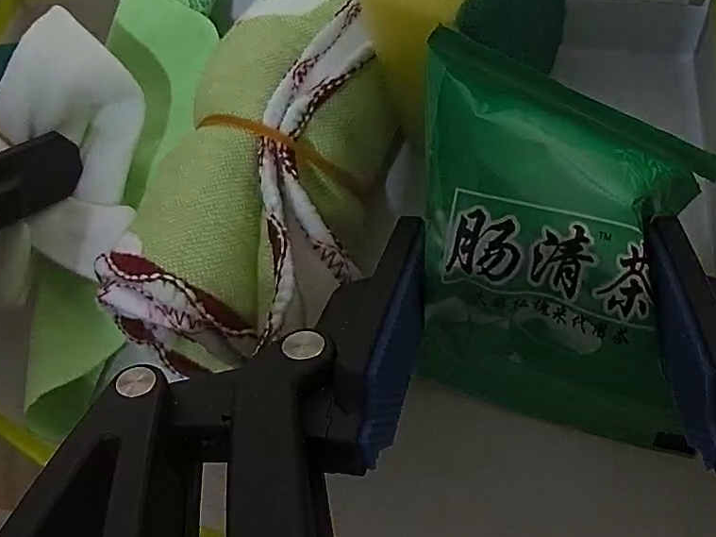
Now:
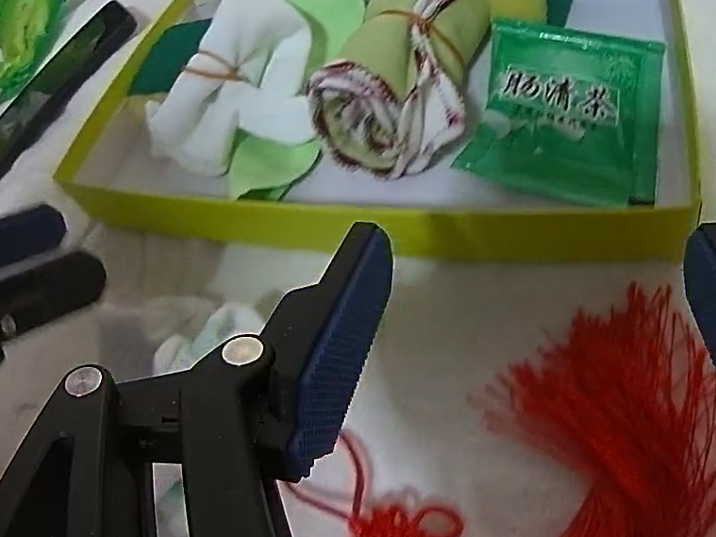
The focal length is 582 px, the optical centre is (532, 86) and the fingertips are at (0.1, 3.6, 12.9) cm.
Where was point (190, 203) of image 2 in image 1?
out of view
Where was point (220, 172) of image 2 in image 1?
[22, 330]
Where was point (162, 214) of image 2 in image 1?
out of view
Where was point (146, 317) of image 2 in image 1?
out of view
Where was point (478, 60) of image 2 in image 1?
[390, 175]
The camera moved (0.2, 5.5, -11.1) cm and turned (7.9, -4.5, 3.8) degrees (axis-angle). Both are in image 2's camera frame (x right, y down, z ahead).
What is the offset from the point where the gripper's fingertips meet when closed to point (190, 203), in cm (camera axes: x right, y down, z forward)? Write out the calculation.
Same point in image 1: out of view, so can't triangulate
Depth by eye ≈ 18.2 cm
Right of the camera ≈ -12.5 cm
Down from the camera ≈ 4.2 cm
From the fingertips = (right, down, depth) − fingertips = (-12.5, 4.2, 18.2) − (0.1, 3.6, 12.9) = (-12.6, 0.6, 5.3) cm
Between the fingers? no
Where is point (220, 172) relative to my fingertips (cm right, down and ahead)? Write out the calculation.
Same point in image 1: (22, 330)
Lens distortion: too large to triangulate
Depth by eye ≈ 22.3 cm
Right of the camera ≈ -13.5 cm
Down from the camera ≈ 3.7 cm
From the fingertips = (right, down, depth) − fingertips = (-13.5, 3.7, 22.3) − (0.1, 3.6, 12.9) = (-13.6, 0.1, 9.4) cm
Between the fingers? no
